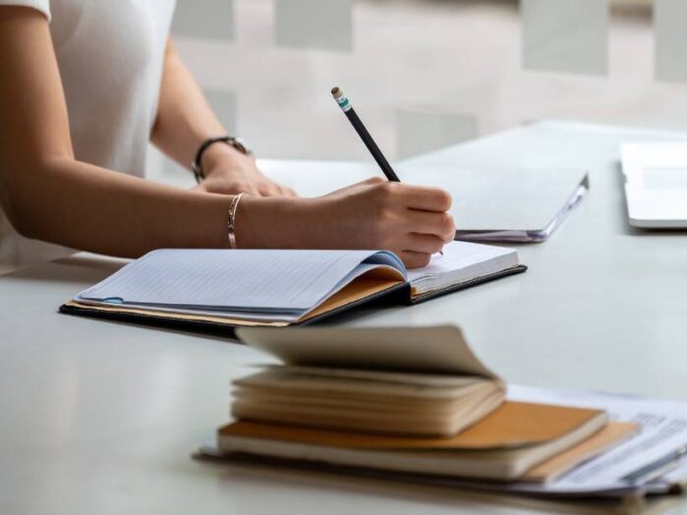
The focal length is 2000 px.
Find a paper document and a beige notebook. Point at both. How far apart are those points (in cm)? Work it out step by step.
Paper document: at (651, 440), depth ~ 110.3 cm
Beige notebook: at (429, 456), depth ~ 107.6 cm
Offset in the image plane ~ 12.2 cm
Depth offset = 110.3 - 107.6 = 2.7 cm
Distance = sqrt(offset in the image plane**2 + depth offset**2) = sqrt(12.2**2 + 2.7**2) = 12.5 cm
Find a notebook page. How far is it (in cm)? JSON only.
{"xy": [234, 279], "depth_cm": 135.3}
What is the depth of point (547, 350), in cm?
127.3
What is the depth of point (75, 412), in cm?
118.4
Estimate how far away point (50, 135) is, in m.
1.532
